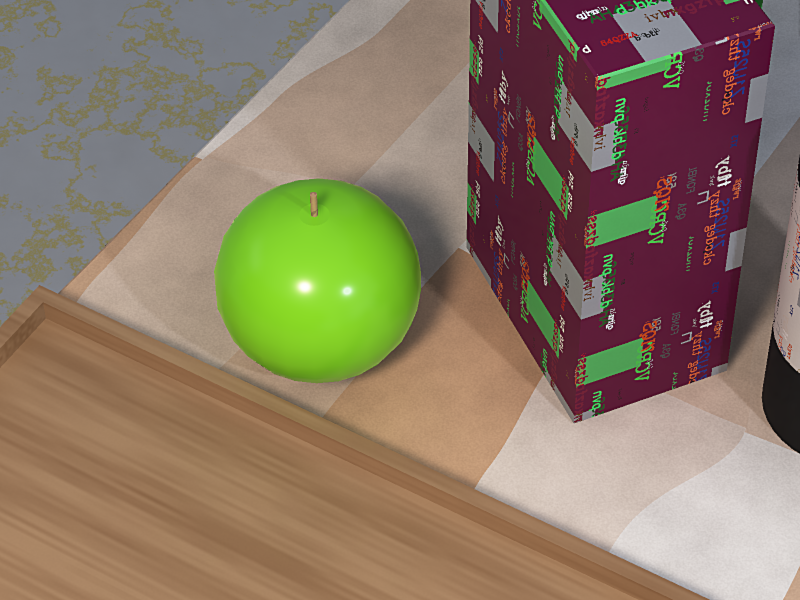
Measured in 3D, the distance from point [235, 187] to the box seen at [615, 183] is 0.215m.
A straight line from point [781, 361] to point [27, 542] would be 0.268m long.
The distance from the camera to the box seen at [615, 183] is 0.787m.
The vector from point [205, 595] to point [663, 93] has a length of 0.229m.
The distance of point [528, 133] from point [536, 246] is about 0.047m.
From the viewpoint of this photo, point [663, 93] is 0.765m away.
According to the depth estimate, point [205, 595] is 0.823m from the camera.
